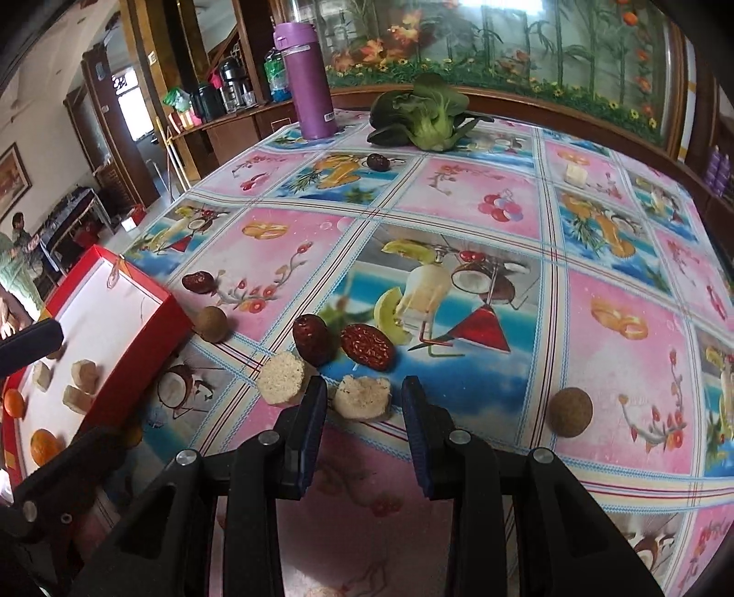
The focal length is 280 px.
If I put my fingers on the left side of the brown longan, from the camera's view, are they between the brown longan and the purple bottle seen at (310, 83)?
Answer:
yes
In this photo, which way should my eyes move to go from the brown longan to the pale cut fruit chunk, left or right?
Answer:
left
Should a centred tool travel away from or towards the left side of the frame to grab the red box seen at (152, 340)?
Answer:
towards
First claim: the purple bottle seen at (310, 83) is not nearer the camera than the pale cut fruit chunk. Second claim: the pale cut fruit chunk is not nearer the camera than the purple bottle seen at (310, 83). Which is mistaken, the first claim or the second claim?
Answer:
the second claim
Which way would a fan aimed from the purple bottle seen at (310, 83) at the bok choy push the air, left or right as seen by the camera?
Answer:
right
